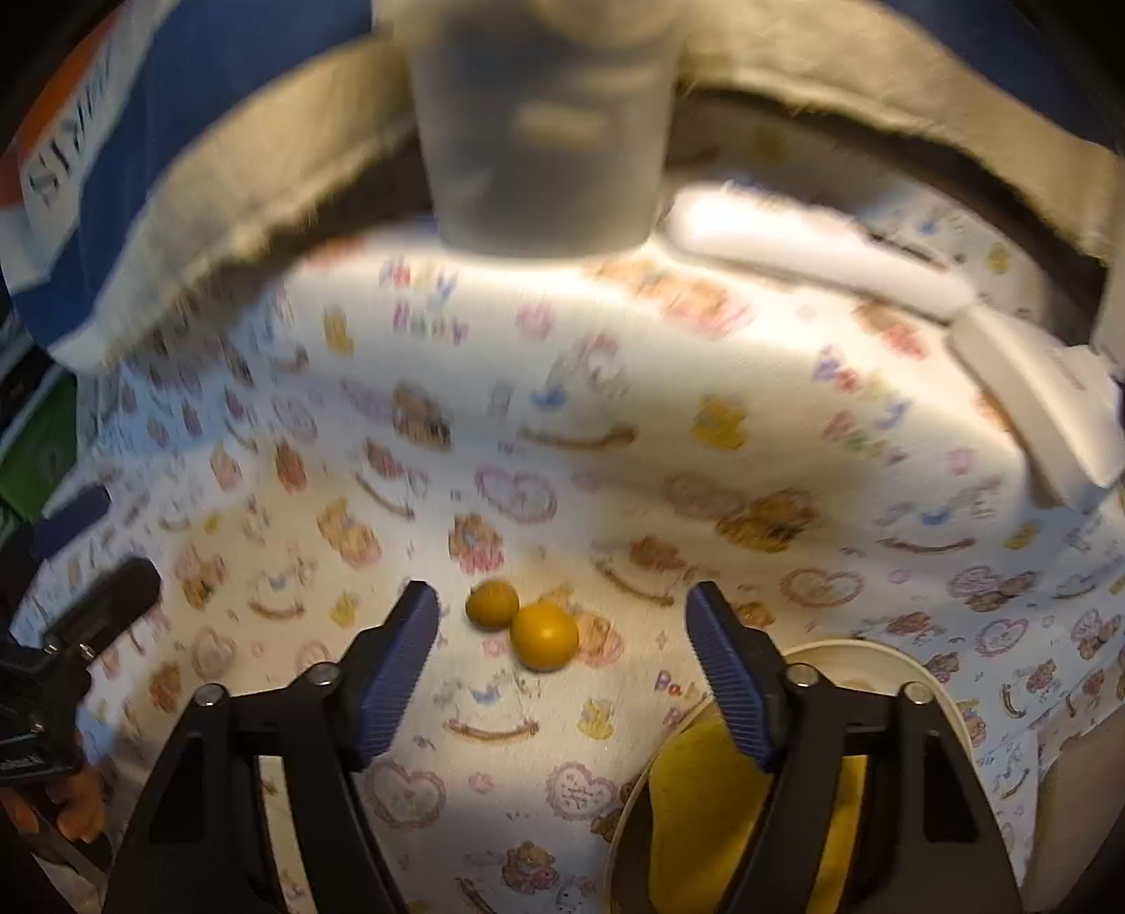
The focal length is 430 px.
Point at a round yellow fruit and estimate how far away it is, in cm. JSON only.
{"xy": [493, 601], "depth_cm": 18.0}
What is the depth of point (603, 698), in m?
0.171
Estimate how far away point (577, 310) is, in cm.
10.7
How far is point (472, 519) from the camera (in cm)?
19.6
